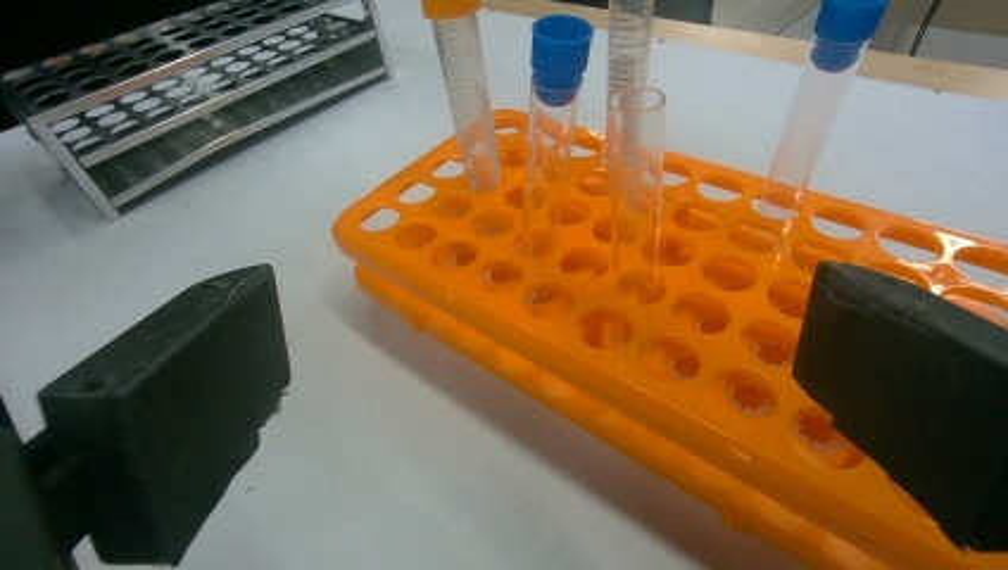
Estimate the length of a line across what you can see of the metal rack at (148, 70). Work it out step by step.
Real size ≈ 24.1 cm
Edge pixels: (48, 149), (382, 38)
Size in pixels = √((382 - 48)² + (149 - 38)²) = 352 px
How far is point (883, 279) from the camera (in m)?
0.07
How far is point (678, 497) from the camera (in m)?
0.17
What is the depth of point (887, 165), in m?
0.29
